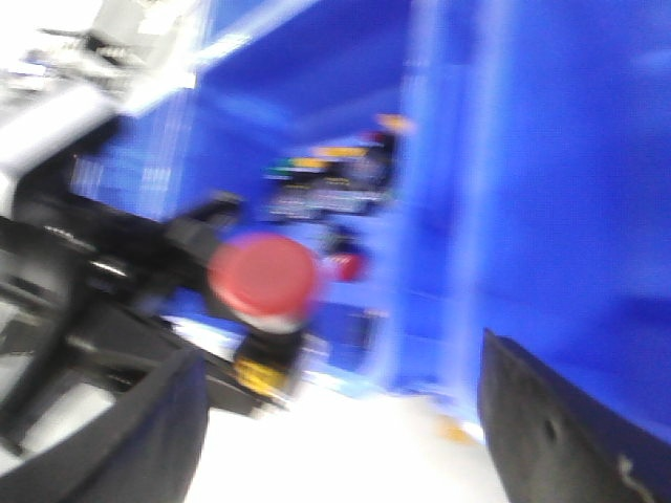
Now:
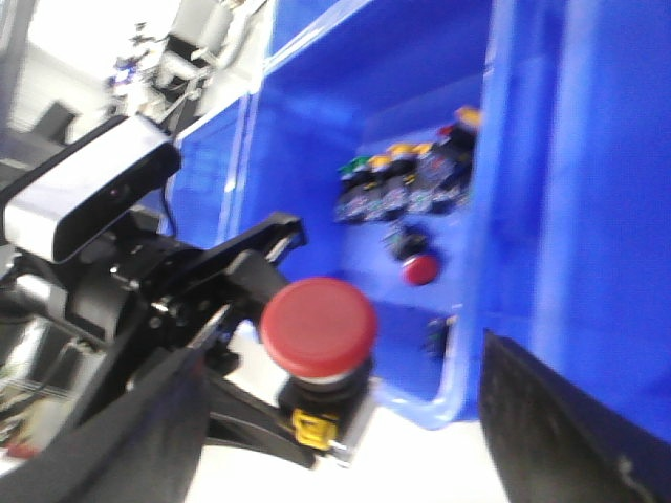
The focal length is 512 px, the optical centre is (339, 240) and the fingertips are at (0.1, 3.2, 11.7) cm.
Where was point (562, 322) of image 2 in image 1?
[479, 292]
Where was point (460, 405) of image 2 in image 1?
[383, 373]
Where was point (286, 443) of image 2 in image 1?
[229, 390]
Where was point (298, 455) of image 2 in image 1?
[239, 403]
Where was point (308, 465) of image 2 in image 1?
[247, 413]
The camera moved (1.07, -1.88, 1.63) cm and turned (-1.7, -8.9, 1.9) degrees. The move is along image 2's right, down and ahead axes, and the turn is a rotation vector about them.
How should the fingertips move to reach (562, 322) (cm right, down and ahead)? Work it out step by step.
Same point in image 1: (479, 292)
Lens distortion: small
With the camera's turn undone = (479, 292) rotated by (1.7, 8.9, -1.9) degrees = (570, 273)
Parallax in y = 273 - 322 = -49 px
Pixels from centre = 273 - 240 = 33 px
Depth = (focal length * move down - pixels from centre * move ahead) / parallax = (512 * (-1.88) - 33 * 1.63) / (-49) = (-962.56 - 53.79) / (-49) = -1016.35 / (-49) = 20.7 cm
Right of the camera ≈ 8.9 cm
Down from the camera ≈ 3.3 cm
Offset = (right, down, depth) - fingertips = (8.9, 3.3, 20.7) - (0.1, 3.2, 11.7) = (8.8, 0.1, 9.0) cm
Between the fingers? no
